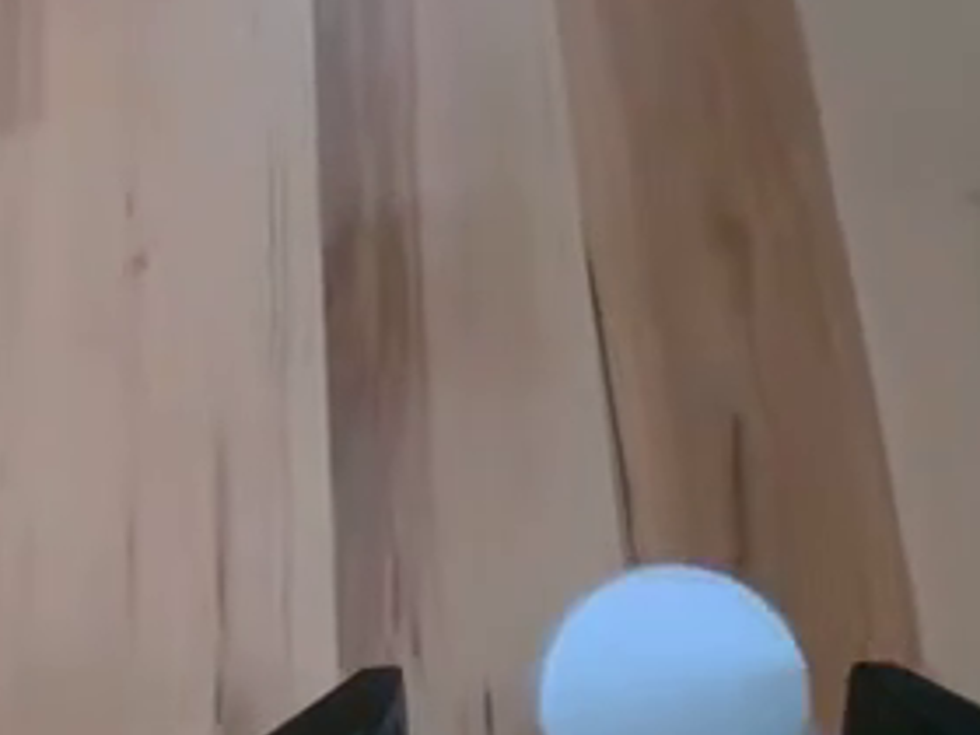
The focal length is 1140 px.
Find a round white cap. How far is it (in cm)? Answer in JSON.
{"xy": [677, 701], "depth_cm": 10.7}
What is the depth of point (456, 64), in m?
0.204
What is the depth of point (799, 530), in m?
0.179
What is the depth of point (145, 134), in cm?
19.9
